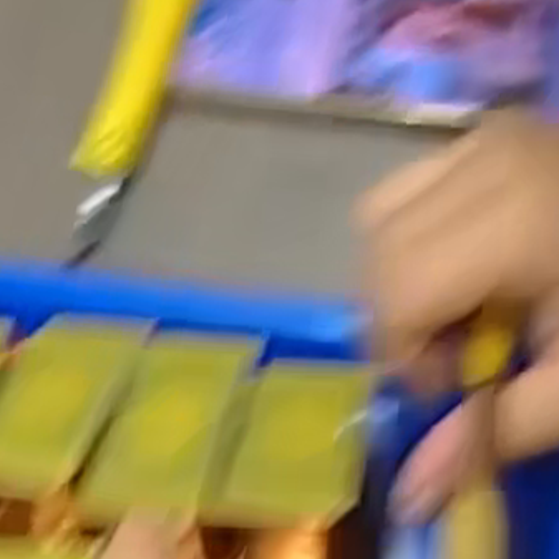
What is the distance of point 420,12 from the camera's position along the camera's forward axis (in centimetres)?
44.0

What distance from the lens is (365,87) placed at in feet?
1.40

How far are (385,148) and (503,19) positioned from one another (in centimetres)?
6.9

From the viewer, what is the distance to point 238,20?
1.477 ft

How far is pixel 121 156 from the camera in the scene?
41.9 centimetres

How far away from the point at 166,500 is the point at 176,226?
133 millimetres

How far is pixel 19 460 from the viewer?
305mm

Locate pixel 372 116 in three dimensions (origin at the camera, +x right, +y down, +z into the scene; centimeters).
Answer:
(3.2, -5.5, 42.1)

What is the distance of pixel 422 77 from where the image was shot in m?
0.42

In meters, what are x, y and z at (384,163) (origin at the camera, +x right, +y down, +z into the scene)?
(0.035, -0.039, 0.414)

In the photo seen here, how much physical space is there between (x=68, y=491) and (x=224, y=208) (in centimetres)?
13.9

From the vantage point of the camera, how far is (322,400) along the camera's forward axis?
315 millimetres

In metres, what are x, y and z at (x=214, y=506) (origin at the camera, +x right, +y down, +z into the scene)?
(-0.015, 0.052, 0.294)

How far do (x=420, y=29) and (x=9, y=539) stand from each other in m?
0.23

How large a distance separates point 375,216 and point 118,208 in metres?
0.12

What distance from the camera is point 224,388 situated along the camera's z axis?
12.38 inches

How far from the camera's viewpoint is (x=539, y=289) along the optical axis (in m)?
0.29
